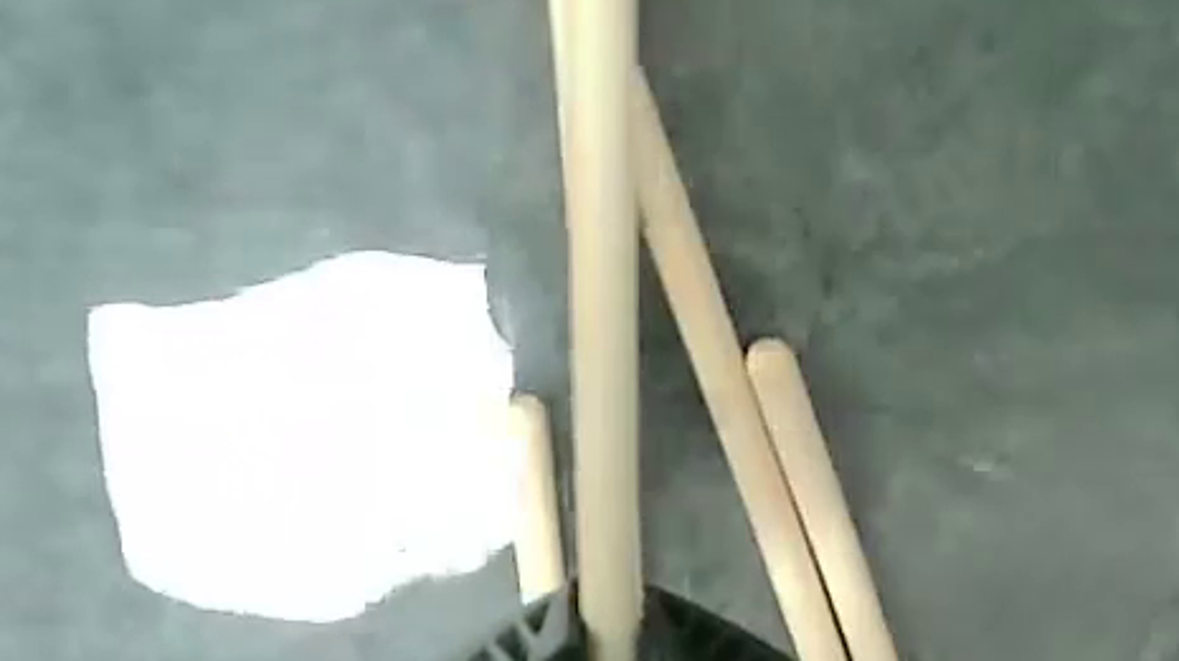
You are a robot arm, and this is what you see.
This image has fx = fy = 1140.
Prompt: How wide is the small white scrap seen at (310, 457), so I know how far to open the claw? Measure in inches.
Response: around 2.0 in

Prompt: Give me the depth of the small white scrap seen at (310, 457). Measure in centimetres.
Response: around 14.1 cm

